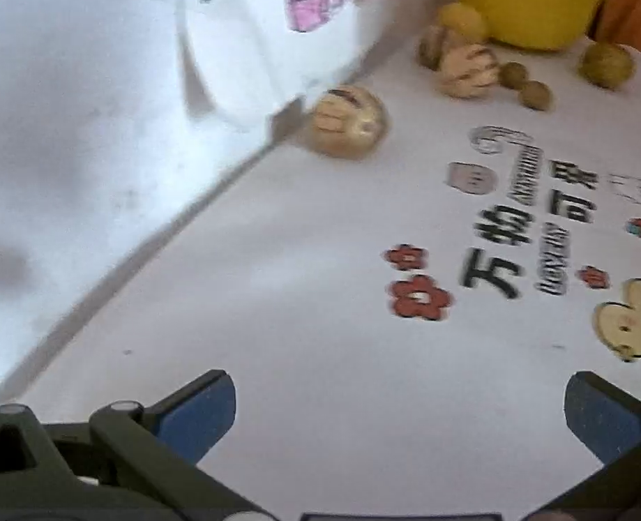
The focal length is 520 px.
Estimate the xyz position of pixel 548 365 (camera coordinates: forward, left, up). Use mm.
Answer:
(220, -104, -50)

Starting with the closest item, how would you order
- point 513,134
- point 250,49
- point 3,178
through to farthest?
point 3,178
point 250,49
point 513,134

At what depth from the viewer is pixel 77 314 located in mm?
230

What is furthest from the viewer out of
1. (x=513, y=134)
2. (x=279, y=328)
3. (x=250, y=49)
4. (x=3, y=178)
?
(x=513, y=134)

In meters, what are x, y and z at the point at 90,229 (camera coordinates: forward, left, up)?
(0.227, 0.109, 0.014)

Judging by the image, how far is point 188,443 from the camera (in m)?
0.11

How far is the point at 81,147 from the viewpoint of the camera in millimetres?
207

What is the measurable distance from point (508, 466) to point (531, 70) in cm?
45.9

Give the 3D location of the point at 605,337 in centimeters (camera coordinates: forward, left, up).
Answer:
(23.1, -14.2, -4.0)

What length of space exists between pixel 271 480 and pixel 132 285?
0.12 metres

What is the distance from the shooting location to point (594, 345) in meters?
0.23

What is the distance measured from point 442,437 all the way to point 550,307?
0.328 ft

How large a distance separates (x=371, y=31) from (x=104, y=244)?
309 millimetres

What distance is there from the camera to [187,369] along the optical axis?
0.21 meters

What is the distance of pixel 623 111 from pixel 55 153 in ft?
1.63

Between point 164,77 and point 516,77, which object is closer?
point 164,77

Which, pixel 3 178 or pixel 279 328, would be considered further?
pixel 279 328

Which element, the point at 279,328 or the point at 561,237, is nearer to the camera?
the point at 279,328

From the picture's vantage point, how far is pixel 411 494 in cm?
17.6

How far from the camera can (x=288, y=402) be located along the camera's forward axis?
206mm

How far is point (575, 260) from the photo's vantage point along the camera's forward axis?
0.28 metres

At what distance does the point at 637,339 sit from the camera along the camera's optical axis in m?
0.23

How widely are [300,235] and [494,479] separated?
6.43 inches
